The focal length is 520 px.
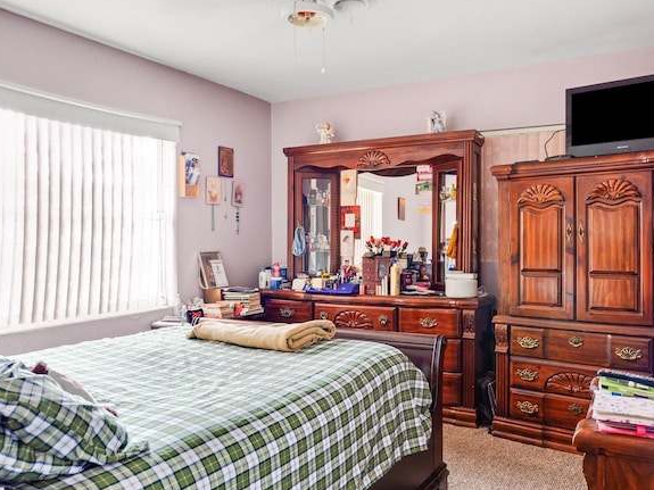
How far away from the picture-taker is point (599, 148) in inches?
123

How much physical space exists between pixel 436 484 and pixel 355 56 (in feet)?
9.00

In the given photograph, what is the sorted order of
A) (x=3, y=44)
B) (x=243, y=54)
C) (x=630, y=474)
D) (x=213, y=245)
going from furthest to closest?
1. (x=213, y=245)
2. (x=243, y=54)
3. (x=3, y=44)
4. (x=630, y=474)

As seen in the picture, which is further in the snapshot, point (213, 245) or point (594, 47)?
point (213, 245)

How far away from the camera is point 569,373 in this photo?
122 inches

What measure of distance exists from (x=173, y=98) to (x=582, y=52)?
9.68 feet

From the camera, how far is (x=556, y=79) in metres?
3.72

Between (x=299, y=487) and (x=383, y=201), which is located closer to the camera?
(x=299, y=487)

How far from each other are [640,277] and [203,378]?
244 centimetres

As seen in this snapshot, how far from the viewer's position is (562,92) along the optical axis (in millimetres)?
3704

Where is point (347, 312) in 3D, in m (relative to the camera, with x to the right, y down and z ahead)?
(0.16, 0.51, 4.00)

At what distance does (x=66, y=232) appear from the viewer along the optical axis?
10.6 ft

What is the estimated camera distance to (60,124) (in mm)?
3228

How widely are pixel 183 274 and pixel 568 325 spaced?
273 centimetres

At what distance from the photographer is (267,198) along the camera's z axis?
16.1ft

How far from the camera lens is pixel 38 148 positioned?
311 cm

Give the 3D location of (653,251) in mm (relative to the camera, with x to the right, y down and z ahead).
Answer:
(1801, 38, 2844)

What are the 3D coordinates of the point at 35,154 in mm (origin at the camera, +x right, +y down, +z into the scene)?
(-1695, -530, 3089)

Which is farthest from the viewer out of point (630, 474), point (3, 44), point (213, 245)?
point (213, 245)

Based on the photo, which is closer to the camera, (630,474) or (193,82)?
(630,474)

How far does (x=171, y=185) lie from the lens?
393 centimetres

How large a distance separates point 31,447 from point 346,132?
3.88 meters

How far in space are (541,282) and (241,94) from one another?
9.69 ft
